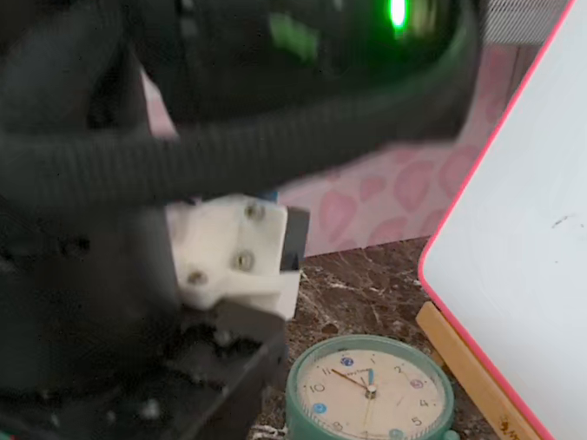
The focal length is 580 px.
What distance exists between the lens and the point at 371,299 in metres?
0.587

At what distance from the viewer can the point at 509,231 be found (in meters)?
0.444

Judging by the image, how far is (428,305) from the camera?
47.1cm

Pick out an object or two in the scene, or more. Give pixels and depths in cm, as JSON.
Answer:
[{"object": "small green clock", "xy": [372, 409], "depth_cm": 40.0}]

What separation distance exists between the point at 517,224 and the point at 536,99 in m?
0.097

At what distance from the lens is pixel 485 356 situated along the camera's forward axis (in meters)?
0.419

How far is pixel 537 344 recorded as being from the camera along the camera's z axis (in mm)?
382

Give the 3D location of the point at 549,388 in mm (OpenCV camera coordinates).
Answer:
(171, 104, 360)

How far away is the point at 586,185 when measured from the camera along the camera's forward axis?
0.395 metres

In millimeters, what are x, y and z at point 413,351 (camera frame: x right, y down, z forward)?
(97, 99, 449)

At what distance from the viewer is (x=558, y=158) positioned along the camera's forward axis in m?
0.425

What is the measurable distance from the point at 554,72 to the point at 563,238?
13.4cm

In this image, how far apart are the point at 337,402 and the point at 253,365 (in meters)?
0.278

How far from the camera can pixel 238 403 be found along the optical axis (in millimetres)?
144

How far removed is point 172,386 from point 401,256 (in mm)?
557
